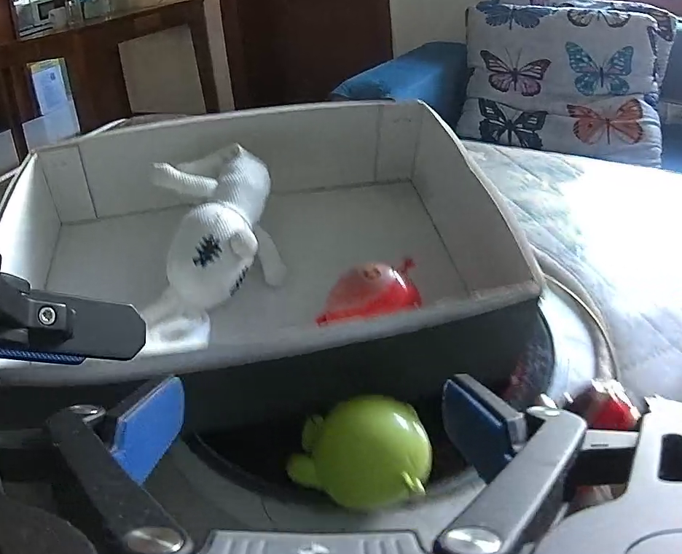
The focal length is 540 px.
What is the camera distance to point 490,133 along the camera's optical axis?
1466 mm

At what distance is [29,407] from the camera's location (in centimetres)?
21.4

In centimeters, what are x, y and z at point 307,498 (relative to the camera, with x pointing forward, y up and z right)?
(23.0, -10.0, -1.4)

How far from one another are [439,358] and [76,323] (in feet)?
0.526

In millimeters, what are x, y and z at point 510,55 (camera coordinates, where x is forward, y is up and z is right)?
(1467, 654, 514)

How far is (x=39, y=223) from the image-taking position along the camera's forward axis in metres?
0.321

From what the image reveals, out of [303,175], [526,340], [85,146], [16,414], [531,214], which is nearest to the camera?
[16,414]

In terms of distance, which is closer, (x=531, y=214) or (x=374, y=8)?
(x=531, y=214)

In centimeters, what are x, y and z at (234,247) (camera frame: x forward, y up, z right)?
(28.8, 1.6, -5.8)

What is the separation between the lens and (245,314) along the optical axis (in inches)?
12.05

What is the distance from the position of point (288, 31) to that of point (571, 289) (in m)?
2.434

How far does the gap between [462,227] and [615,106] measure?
4.296 feet

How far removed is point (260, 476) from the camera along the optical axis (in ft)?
0.791

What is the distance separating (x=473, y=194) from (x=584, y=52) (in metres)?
1.362

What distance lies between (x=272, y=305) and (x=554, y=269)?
0.651 feet

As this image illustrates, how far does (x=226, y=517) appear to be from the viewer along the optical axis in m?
0.221

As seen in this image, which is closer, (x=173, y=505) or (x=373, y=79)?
(x=173, y=505)

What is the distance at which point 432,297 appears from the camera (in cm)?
32.0

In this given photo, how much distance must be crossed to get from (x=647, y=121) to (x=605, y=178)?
107.2 centimetres

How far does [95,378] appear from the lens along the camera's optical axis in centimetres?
20.5

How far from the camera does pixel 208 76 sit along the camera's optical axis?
8.264 feet

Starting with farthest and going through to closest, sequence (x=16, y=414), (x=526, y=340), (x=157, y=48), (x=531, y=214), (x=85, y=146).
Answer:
(x=157, y=48) > (x=531, y=214) > (x=85, y=146) > (x=526, y=340) > (x=16, y=414)

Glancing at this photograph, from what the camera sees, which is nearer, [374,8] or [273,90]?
[374,8]
